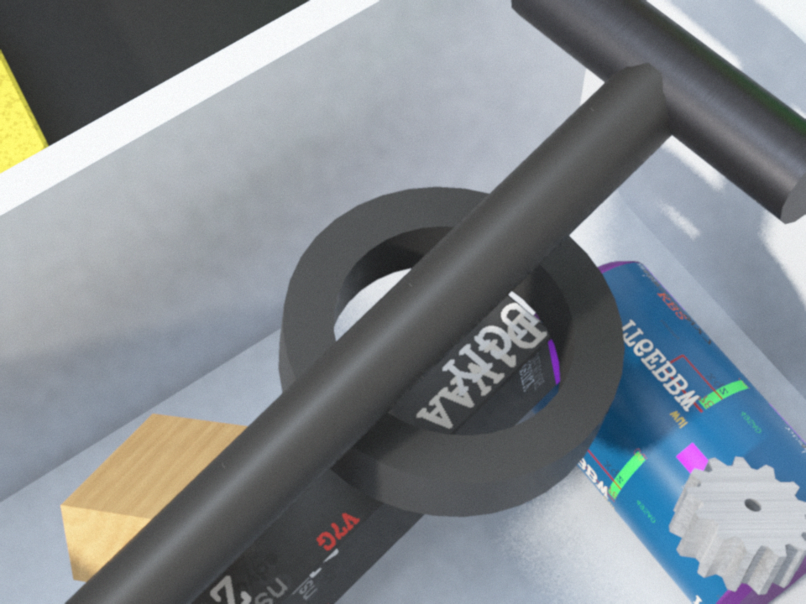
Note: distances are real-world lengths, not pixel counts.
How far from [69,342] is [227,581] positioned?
0.099 metres

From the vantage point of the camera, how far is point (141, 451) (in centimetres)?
52.8

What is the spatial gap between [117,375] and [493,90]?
17.1cm

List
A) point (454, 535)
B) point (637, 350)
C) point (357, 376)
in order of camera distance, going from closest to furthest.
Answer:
point (357, 376)
point (637, 350)
point (454, 535)

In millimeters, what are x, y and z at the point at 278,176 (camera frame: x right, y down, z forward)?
(-42, -42, 571)

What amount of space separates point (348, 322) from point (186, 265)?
0.101 metres

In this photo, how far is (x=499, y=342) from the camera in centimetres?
56.0

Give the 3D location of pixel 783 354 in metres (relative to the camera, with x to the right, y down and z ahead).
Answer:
(0.145, 0.020, 0.642)

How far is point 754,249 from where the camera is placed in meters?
0.617

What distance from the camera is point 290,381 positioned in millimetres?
518

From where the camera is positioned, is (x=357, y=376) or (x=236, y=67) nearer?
(x=357, y=376)

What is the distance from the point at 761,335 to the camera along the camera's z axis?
64.9 cm

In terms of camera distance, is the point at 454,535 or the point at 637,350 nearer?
the point at 637,350

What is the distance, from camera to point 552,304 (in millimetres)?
549

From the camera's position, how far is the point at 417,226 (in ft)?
1.788

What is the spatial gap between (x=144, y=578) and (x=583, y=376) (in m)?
0.149

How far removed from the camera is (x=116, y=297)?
22.24 inches

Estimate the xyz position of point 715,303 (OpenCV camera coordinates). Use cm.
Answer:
(12.3, 0.1, 66.6)

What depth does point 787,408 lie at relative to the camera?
64.5 cm

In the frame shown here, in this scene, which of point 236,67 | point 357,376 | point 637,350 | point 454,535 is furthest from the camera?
point 454,535

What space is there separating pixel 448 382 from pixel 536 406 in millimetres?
62

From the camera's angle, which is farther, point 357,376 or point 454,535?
point 454,535

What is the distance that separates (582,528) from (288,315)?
163 millimetres
